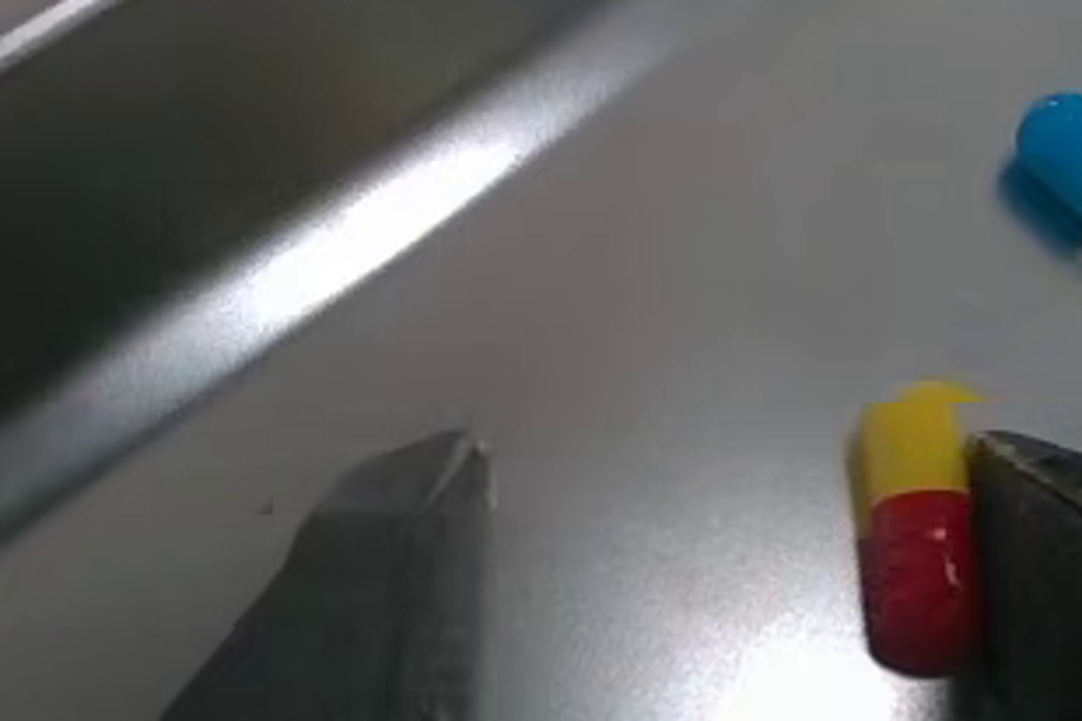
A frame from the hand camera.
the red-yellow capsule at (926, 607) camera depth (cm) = 10
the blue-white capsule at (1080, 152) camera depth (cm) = 11
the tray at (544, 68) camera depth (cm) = 13
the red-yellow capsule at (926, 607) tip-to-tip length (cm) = 2
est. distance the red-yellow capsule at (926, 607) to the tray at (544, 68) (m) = 0.06
